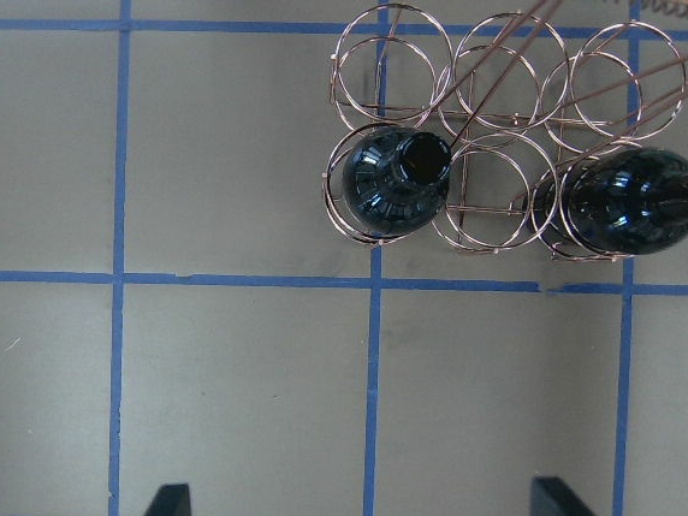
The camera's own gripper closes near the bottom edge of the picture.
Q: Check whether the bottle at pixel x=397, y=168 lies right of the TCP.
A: Yes
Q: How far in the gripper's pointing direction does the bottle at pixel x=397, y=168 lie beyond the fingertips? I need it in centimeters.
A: Approx. 12.4cm
